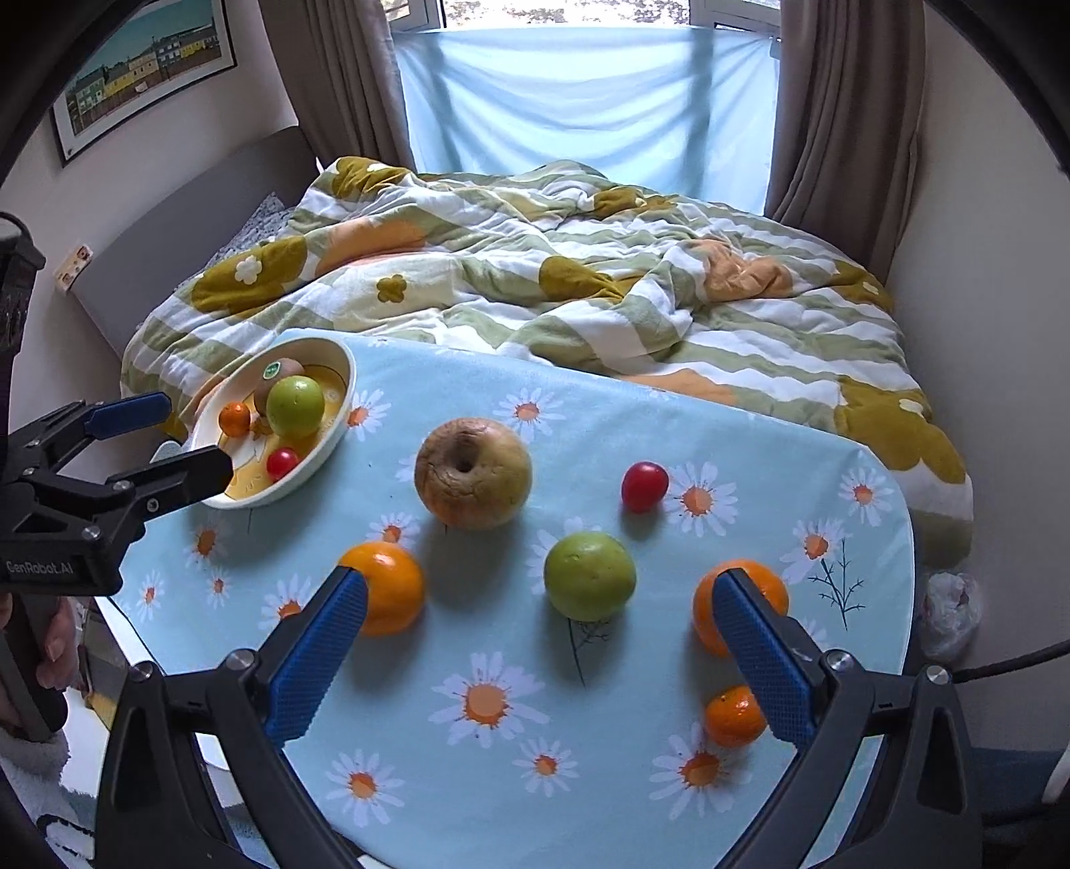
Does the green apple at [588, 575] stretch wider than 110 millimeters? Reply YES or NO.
NO.
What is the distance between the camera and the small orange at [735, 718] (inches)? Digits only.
6.5
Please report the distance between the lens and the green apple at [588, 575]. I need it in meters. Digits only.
0.205
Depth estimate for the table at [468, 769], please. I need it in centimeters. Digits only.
18.5
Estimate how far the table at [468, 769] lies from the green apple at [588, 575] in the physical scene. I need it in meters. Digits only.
0.138
